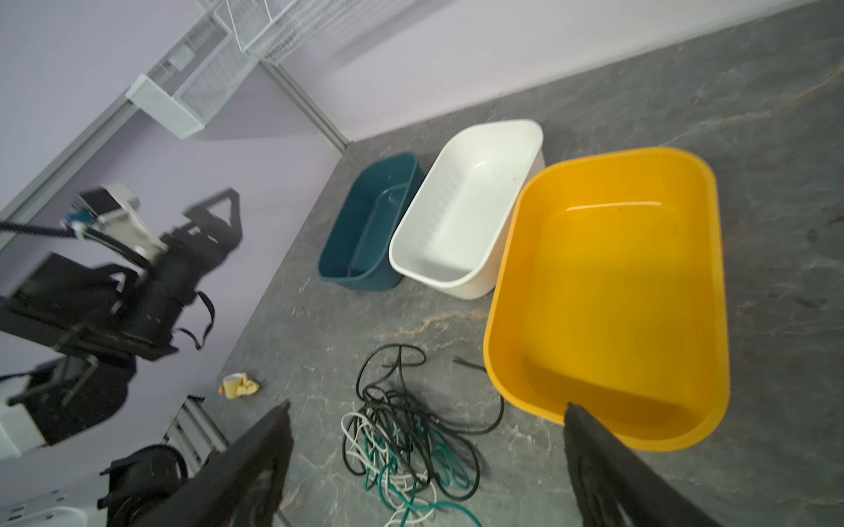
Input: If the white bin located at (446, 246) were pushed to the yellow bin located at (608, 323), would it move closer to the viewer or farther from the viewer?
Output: closer
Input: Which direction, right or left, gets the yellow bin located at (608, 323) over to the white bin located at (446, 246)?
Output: left
